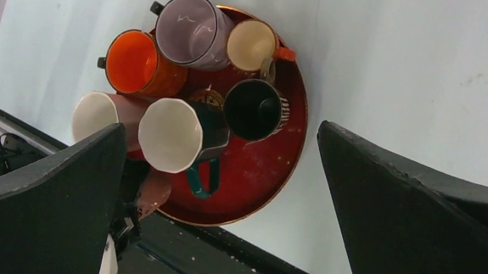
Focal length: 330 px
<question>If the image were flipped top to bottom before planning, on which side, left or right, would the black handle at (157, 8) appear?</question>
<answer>Left.</answer>
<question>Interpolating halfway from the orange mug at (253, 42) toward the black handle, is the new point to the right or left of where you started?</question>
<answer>Left.</answer>
